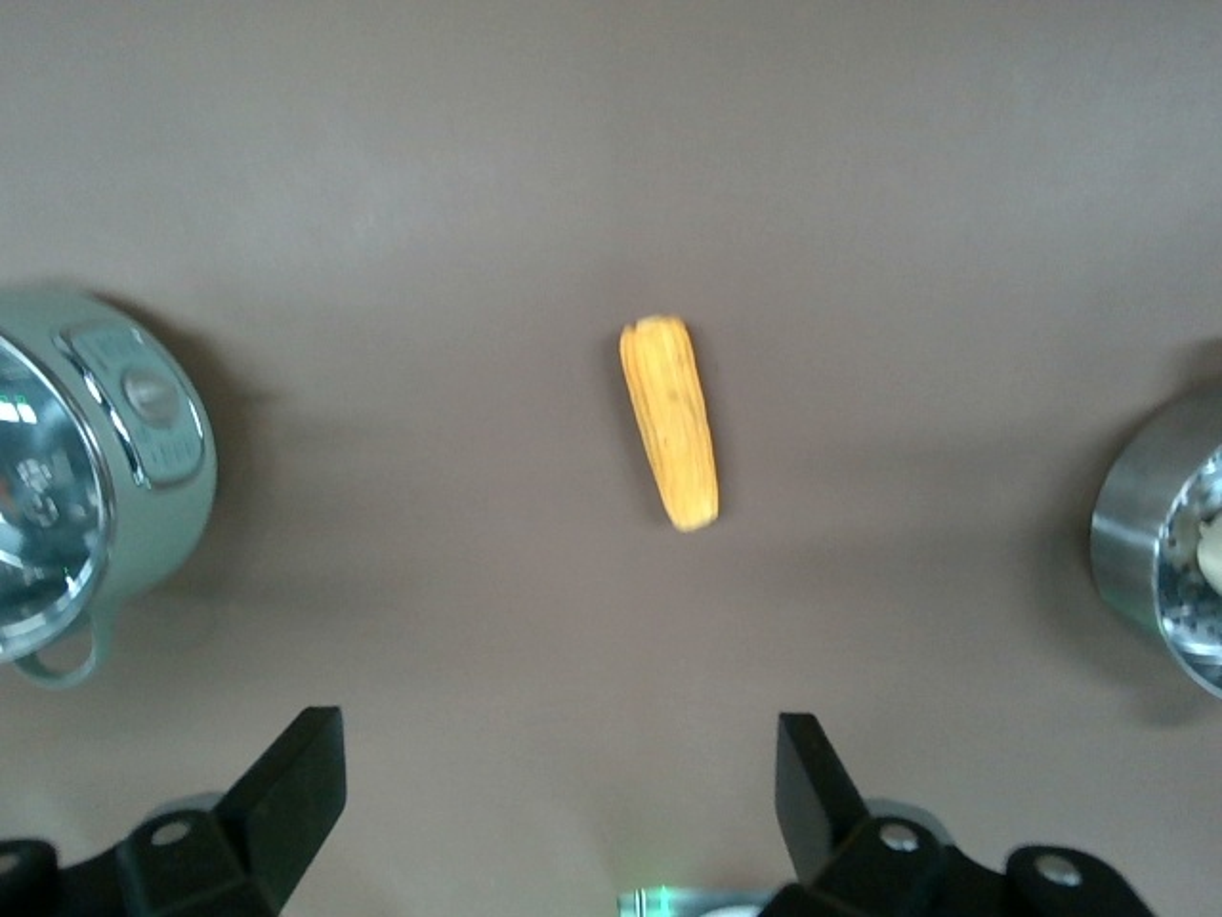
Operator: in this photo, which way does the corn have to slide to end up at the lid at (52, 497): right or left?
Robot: left
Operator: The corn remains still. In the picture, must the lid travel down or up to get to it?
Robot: up
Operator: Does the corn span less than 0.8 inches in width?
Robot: no
